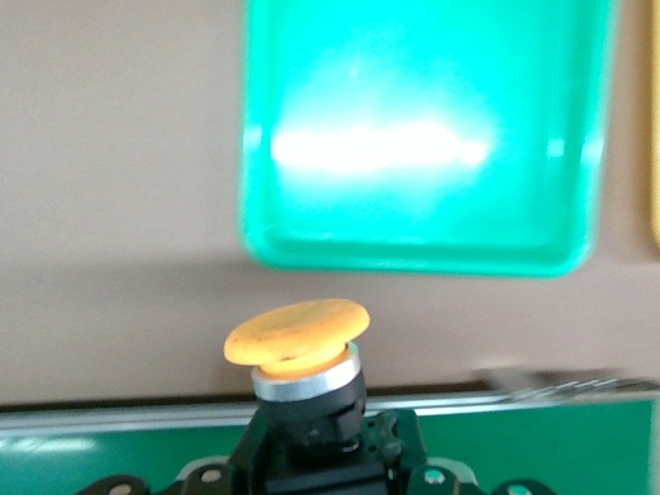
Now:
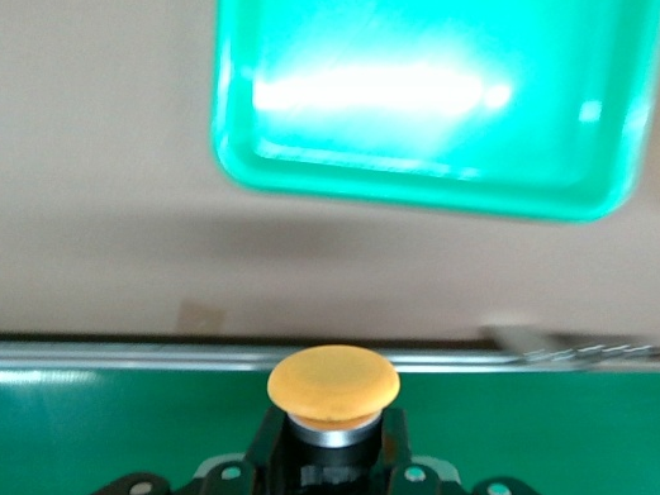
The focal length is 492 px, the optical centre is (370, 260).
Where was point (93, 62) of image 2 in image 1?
[137, 166]
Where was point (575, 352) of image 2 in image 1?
[554, 389]
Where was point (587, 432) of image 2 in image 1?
[569, 457]
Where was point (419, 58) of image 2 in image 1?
[409, 151]
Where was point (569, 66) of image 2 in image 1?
[531, 151]
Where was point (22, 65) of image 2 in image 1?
[77, 172]
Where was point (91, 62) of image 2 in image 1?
[136, 167]
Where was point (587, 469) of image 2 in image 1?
[571, 489]
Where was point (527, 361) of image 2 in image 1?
[515, 399]
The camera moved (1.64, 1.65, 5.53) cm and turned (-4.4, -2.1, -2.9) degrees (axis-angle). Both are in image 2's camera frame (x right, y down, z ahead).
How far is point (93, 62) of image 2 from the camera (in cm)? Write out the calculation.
Same point in image 1: (137, 166)
Lens distortion: small
Corrected for the turn = (137, 166) rotated by (4.4, 2.1, 2.9) degrees = (161, 117)
Disparity in x = 161 - 93 = 68 px
Pixels from centre = 161 - 370 = -209 px
Depth = (focal length × move right - pixels from centre × move ahead) / disparity = (492 × 1.64 - (-209) × 5.53) / 68 = (806.88 - (-1155.77)) / 68 = 1962.65 / 68 = 28.9 cm
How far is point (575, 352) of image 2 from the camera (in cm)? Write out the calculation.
Same point in image 1: (554, 389)
Lens distortion: small
Corrected for the turn = (554, 389) rotated by (4.4, 2.1, 2.9) degrees = (566, 360)
Disparity in x = 566 - 575 = -9 px, too small to triangulate
Depth ≈ 28.5 cm
